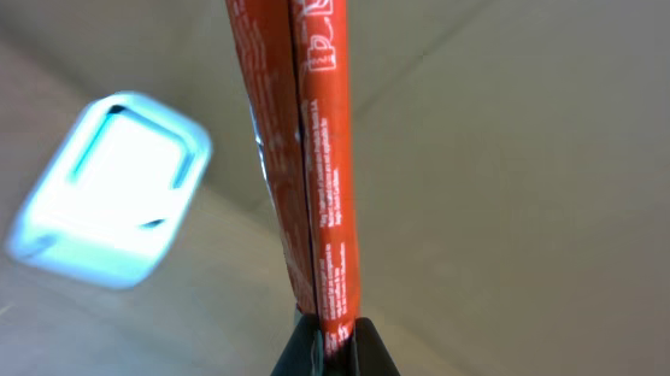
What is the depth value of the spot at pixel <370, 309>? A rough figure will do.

about 482 millimetres

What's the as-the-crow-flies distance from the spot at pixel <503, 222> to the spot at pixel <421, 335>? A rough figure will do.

about 221 millimetres

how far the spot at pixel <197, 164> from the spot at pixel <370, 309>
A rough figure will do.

about 282 millimetres

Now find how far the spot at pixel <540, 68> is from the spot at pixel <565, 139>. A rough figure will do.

about 62 millimetres

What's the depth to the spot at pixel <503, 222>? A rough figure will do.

about 353 millimetres

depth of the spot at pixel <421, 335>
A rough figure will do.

about 500 millimetres

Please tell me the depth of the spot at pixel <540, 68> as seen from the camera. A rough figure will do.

about 262 millimetres

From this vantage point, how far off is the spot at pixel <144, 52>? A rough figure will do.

about 343 millimetres

